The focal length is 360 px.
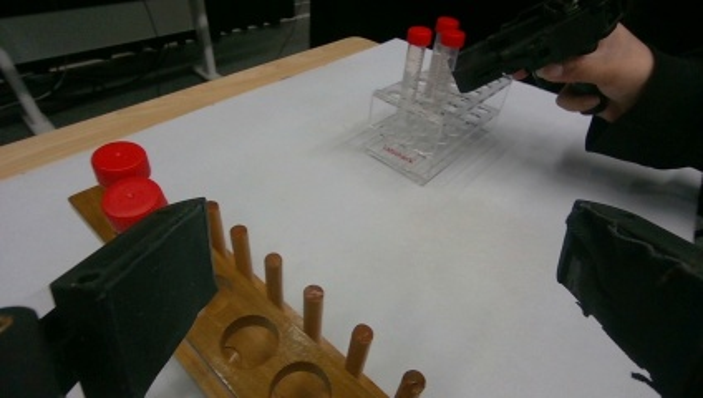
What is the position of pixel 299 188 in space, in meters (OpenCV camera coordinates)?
(-0.050, -0.011, 0.347)

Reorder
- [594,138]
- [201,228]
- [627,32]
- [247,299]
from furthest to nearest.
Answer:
[594,138] > [627,32] > [247,299] > [201,228]

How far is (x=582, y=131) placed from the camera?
1.550 ft

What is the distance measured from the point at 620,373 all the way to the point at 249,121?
0.409 m

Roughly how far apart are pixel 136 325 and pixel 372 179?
1.020ft

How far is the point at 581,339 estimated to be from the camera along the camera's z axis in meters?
0.249

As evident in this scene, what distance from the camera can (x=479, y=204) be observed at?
35.0 cm

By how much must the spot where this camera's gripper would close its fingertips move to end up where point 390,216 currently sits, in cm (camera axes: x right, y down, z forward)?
(2.6, 0.8, 21.4)

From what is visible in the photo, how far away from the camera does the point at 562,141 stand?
450 mm

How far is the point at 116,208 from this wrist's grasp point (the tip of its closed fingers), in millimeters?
96

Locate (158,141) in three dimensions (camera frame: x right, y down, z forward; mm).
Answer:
(-206, -62, 382)

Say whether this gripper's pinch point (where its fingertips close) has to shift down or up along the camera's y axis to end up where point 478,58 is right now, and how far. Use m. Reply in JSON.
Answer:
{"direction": "up", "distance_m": 0.138}

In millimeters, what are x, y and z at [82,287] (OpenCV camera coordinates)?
(-41, 13, 54)

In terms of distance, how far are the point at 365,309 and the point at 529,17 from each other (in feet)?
1.015

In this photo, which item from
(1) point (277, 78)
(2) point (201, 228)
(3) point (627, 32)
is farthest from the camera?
(1) point (277, 78)

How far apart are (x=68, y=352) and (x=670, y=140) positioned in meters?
0.436

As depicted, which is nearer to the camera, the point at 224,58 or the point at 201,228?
the point at 201,228

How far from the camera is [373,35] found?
136.5 cm

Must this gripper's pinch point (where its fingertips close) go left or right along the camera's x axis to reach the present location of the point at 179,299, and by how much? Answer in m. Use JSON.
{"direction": "left", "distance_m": 0.046}

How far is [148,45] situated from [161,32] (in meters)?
0.484

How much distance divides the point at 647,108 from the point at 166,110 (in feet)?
1.735

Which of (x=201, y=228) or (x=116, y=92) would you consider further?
(x=116, y=92)

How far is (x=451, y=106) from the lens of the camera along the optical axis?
350 mm

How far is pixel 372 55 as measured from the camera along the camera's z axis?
2.005ft

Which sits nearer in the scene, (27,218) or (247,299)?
(247,299)

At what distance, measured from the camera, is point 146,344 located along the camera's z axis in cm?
6.5

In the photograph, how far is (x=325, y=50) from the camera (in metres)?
0.666
